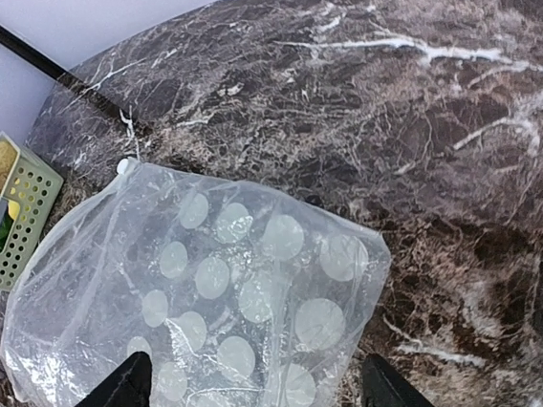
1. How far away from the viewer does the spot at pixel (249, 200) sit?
Roughly 0.230 m.
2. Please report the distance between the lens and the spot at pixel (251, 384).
I'd estimate 0.179 m.
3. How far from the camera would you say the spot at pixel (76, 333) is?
That's 0.273 m.
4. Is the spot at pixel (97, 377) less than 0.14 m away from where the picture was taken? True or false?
false
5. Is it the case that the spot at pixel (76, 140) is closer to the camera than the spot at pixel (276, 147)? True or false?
false
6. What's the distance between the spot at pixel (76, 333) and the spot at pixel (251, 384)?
The distance is about 0.208 m.
